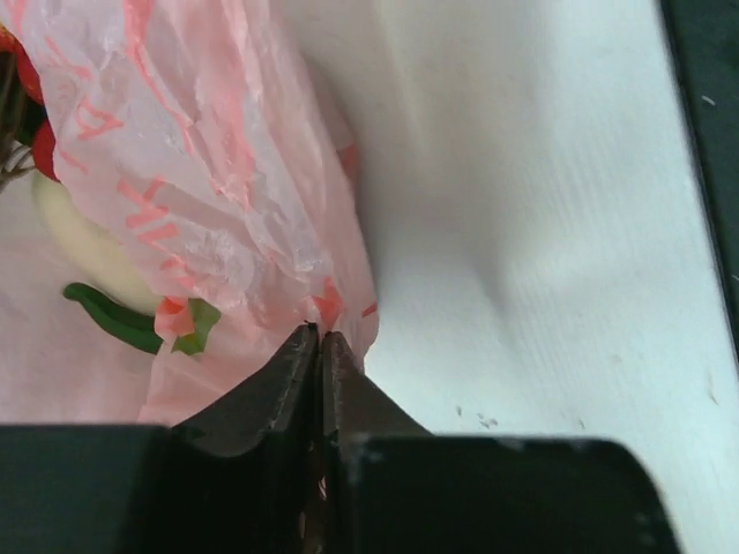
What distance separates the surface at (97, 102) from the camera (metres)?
Its depth is about 0.157 metres.
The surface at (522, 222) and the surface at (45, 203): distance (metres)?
Close to 0.321 metres.
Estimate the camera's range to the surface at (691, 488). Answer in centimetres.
Around 23.2 centimetres.
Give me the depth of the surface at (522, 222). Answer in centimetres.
22.0 centimetres.
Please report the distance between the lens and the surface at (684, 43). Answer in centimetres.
17.6 centimetres, roughly.
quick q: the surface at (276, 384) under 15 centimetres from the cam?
yes
